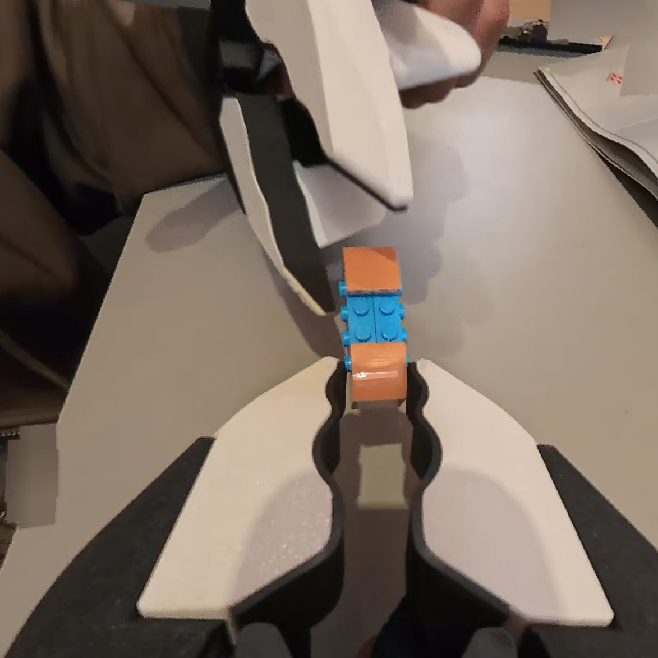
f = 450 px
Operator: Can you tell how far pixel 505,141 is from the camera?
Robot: 30.3 cm or so.
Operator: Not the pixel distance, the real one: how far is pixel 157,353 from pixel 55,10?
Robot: About 22.7 cm, straight-line.
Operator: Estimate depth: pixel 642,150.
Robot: Somewhere near 24.2 cm.
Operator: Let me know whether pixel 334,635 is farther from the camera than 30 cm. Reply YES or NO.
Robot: NO
